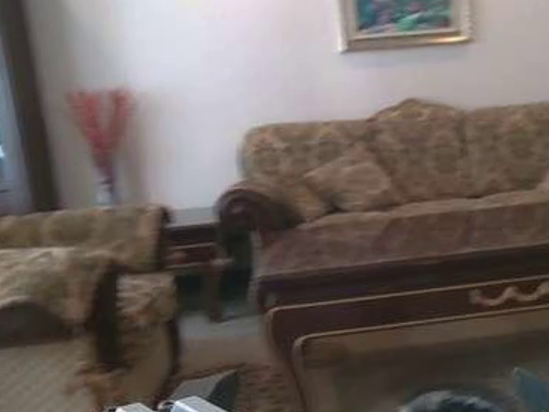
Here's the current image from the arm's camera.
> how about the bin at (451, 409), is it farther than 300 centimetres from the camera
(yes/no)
no
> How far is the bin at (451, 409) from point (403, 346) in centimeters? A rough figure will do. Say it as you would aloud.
one hundred nine centimetres
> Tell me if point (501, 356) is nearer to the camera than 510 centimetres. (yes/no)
yes
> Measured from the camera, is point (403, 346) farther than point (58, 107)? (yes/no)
no
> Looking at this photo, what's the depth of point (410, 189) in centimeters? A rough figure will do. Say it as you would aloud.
three hundred forty-five centimetres
